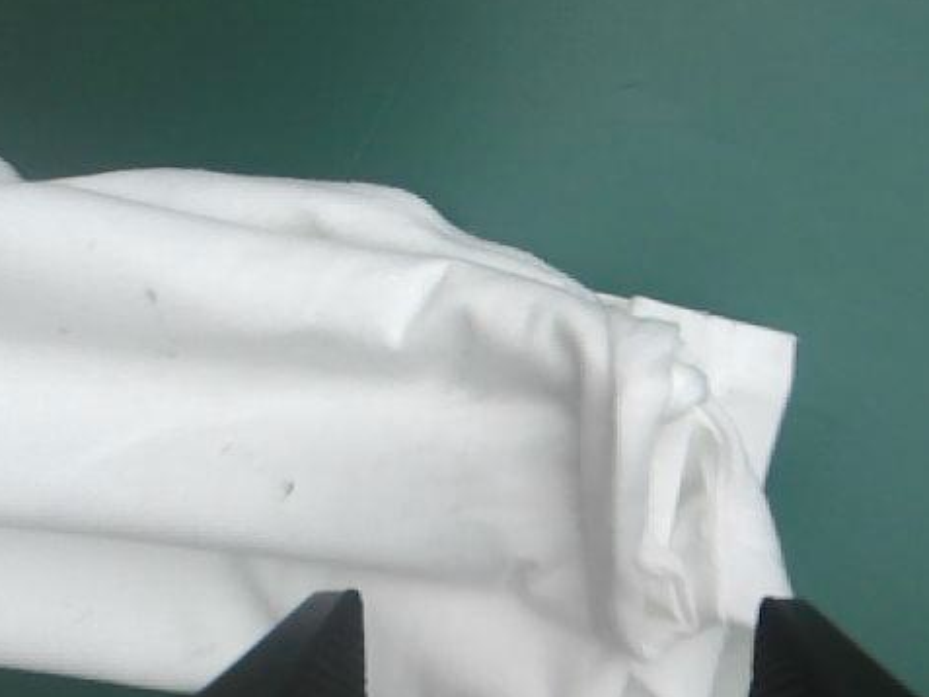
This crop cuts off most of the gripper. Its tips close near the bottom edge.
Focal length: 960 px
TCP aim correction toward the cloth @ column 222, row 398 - Left 7 cm / up 0 cm
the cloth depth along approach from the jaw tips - 9 cm
